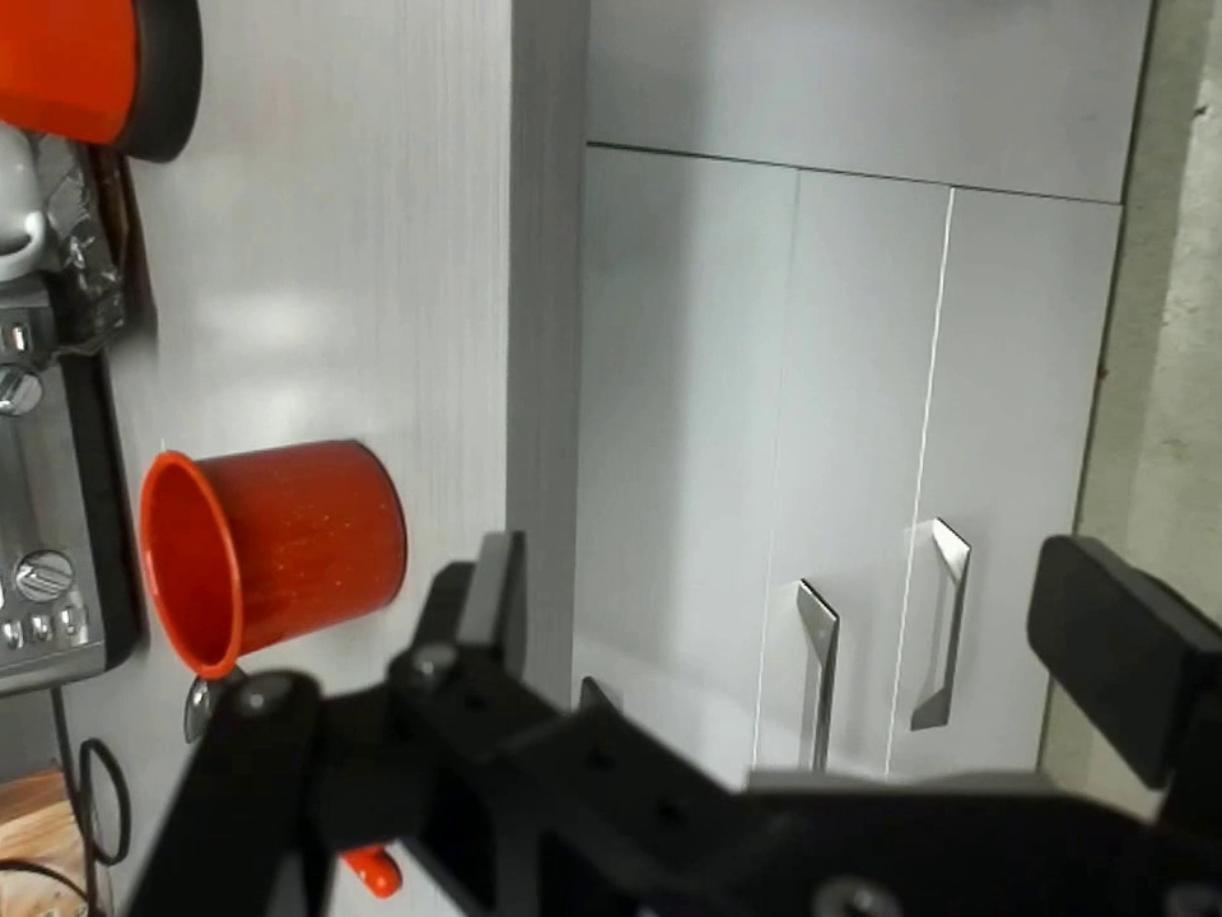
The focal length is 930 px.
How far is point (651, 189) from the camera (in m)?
0.464
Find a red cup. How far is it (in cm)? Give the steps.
Position in the image: (318, 540)
Edges: (146, 586), (389, 479)
Span in the image = sqrt((389 - 146)^2 + (586 - 479)^2) = 266 px
Actual span: about 11.1 cm
Depth = focal length * actual span / span in the image = 930 * 11.1 / 266 = 38.8 cm
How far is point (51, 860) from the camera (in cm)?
78.6
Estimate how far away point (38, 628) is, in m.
0.575
